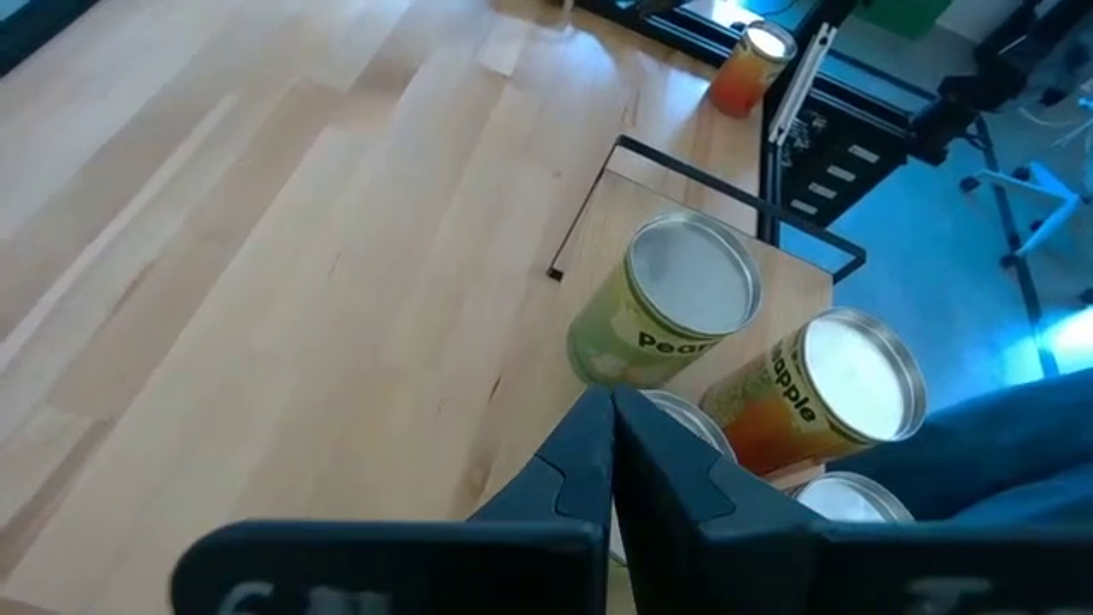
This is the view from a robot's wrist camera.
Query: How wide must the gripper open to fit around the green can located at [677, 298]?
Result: 6.1 centimetres or so.
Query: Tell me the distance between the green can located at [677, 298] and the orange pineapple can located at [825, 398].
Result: 7.9 centimetres
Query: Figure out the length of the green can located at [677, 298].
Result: around 11.5 centimetres
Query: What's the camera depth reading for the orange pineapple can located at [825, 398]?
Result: I'd estimate 24.4 centimetres.
